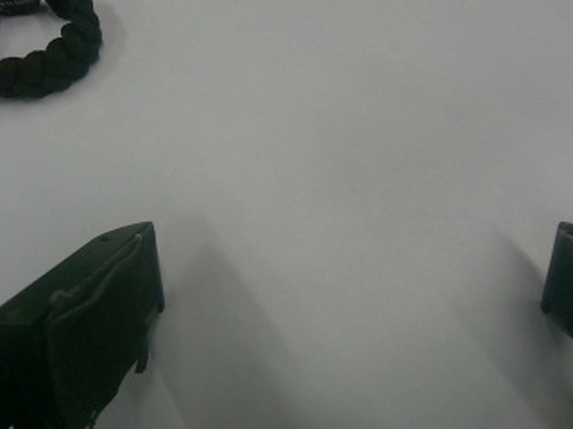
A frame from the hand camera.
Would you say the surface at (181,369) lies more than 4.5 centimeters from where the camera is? yes
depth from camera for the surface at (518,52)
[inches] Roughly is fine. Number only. 5
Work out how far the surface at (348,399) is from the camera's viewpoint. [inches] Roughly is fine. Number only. 3
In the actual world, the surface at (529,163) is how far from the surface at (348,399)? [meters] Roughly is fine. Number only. 0.08
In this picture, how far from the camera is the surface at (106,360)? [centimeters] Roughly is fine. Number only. 7
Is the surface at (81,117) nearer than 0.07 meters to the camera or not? no
